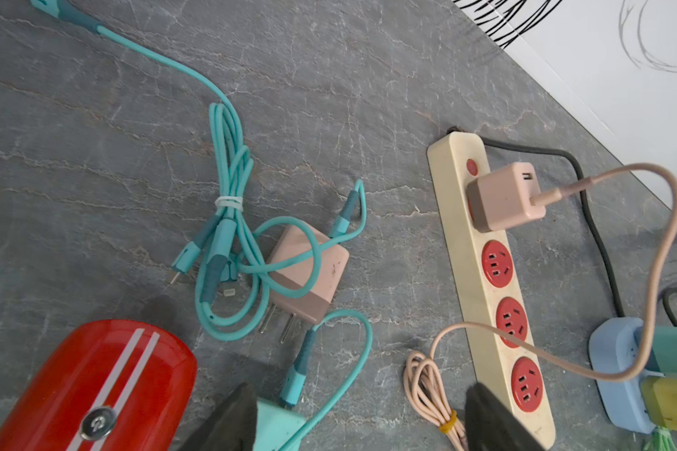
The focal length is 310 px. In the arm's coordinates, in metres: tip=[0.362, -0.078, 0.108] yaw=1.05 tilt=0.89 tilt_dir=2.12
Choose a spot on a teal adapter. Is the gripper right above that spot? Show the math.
Teal adapter: at (277, 431)
Spot straight below the gripper: (272, 356)
Gap right in the picture ≈ -0.003 m
Gap up in the picture ≈ -0.029 m
Picture right, in the arm's axes = (cos(yaw), sin(yaw)) = (cos(1.05), sin(1.05)) = (0.498, 0.867)
Picture up, in the arm's axes = (-sin(yaw), cos(yaw)) = (-0.867, 0.498)
Move = gap right × picture right + gap up × picture up = -0.003 × (0.498, 0.867) + (-0.029) × (-0.867, 0.498) = (0.024, -0.017) m
Goal = tip + move = (0.362, -0.078) + (0.024, -0.017) = (0.386, -0.095) m
Distance to move = √(0.024² + (-0.017)²) = 0.029 m
Lined up (within 0.02 m)? 0.029 ≥ 0.02, so no
